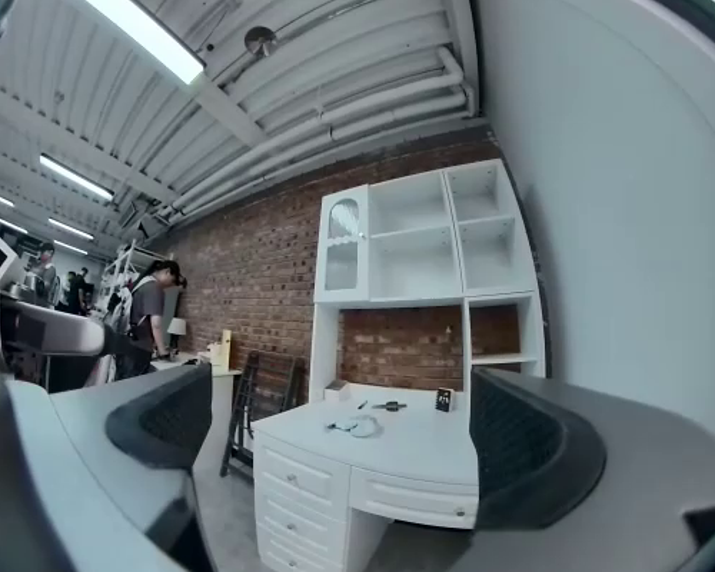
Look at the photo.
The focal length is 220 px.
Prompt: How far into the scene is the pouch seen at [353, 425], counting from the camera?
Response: approx. 2.2 feet

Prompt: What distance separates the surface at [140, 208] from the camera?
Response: approx. 7.8 feet

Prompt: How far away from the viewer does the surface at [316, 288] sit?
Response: approx. 3.6 feet

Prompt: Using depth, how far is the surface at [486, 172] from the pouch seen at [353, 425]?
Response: approx. 4.1 feet

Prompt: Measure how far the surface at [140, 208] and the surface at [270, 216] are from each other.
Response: approx. 9.2 feet

